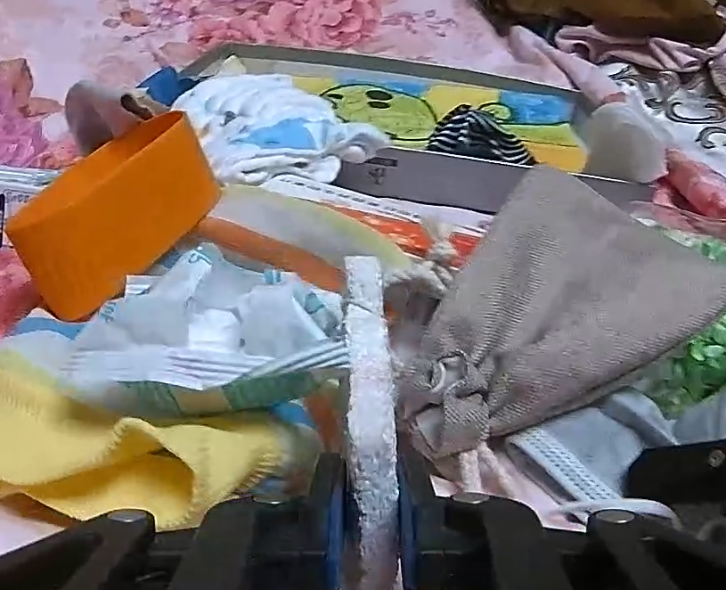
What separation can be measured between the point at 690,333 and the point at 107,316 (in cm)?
19.6

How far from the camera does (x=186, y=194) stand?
25.2 centimetres

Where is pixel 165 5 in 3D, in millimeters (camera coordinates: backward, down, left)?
(-673, -323, 221)

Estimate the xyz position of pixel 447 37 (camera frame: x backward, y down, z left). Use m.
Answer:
(-0.755, -0.308, -0.101)

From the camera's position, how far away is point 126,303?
0.169 m

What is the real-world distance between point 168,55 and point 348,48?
21.9 cm

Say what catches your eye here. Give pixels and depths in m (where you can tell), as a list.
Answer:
- orange lid [115, 224]: 0.223 m
- picture box [452, 115]
- yellow cloth [69, 455]: 0.154 m
- grey drawstring pouch [551, 311]: 0.235 m

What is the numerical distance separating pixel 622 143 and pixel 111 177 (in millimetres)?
312

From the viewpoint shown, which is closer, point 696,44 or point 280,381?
point 280,381

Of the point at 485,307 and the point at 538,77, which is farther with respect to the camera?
the point at 538,77

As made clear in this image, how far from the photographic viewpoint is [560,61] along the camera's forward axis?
678 millimetres

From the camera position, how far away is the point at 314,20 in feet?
2.384

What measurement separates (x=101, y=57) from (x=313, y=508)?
0.490 m

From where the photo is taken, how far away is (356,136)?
373mm

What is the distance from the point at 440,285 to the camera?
0.254 metres

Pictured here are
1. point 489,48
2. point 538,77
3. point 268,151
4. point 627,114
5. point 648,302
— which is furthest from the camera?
point 489,48

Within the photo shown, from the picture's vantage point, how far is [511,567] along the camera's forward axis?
7.9cm

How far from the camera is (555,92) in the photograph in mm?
610
